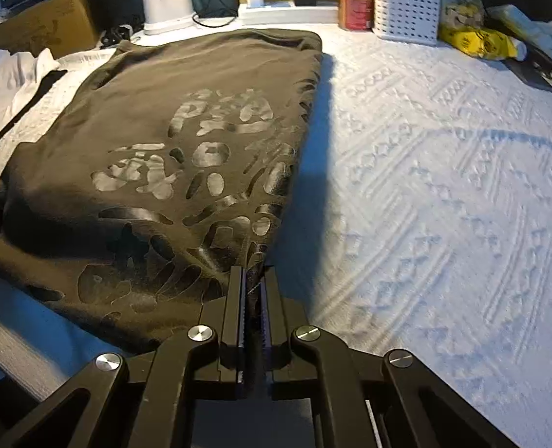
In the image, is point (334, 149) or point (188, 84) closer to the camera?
point (334, 149)

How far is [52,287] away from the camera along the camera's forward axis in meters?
0.124

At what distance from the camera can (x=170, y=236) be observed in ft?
0.466

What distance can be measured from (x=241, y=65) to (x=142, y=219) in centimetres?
19.7

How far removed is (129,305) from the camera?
4.81 inches

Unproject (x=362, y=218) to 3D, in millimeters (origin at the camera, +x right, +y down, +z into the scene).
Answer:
(49, -2, 165)

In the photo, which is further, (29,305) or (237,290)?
(29,305)

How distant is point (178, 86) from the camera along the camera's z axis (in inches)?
9.67

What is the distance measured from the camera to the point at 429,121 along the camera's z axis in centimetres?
21.9

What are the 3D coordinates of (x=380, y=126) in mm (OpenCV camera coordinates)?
(83, -74, 217)

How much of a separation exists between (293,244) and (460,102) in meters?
0.230

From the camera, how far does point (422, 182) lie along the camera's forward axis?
17.9 cm

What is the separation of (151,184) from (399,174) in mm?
158

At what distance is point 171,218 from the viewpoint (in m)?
0.152

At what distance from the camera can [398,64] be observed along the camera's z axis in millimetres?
292

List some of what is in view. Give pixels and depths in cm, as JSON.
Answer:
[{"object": "tin", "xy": [354, 8], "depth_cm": 34.8}, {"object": "white quilt", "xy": [449, 180], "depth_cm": 17.8}, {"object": "white basket", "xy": [406, 5], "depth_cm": 30.2}]

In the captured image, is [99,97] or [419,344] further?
[99,97]

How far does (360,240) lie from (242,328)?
0.319 ft
